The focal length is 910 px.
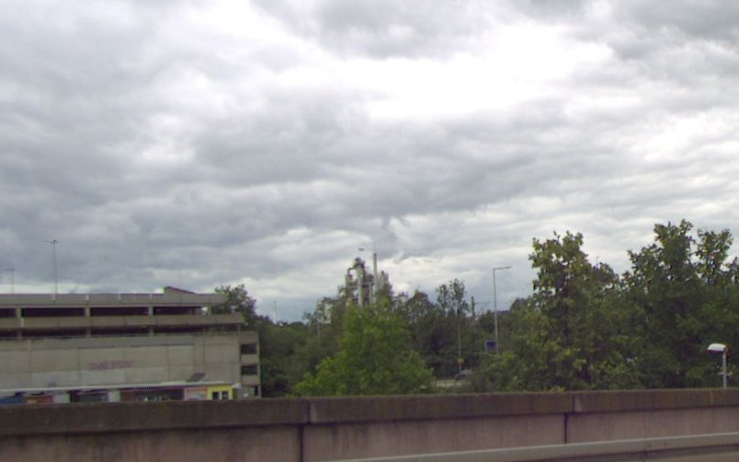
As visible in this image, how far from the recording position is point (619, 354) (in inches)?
1424

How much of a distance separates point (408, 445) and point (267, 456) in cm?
135

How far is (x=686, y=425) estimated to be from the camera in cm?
1004

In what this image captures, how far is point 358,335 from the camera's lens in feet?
116

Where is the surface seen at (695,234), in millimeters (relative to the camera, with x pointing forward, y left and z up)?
(42364, -15612, -6)

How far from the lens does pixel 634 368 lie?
37360 mm

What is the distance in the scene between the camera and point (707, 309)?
3832cm

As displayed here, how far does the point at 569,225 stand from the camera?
39992 millimetres

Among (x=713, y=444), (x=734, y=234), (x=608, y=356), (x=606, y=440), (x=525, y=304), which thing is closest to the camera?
(x=606, y=440)

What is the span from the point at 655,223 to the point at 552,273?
7.49 meters

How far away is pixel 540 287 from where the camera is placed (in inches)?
1574

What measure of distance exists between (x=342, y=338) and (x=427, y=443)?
88.1 feet

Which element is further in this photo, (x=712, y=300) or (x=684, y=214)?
(x=684, y=214)

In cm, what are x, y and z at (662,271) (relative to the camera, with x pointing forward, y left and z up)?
(4038, -1335, -168)

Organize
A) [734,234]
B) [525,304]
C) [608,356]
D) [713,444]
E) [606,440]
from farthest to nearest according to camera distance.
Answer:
[734,234] > [525,304] > [608,356] > [713,444] > [606,440]

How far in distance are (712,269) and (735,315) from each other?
9.14 feet

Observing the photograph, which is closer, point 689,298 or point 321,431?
point 321,431

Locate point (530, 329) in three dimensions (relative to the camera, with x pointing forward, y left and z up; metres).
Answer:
(37.00, -6.62, -3.86)

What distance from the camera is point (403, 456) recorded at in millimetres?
6599

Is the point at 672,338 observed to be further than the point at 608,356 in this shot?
Yes

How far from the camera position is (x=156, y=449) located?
7106 mm

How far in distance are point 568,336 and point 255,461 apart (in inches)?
1298

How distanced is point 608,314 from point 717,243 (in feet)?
26.5
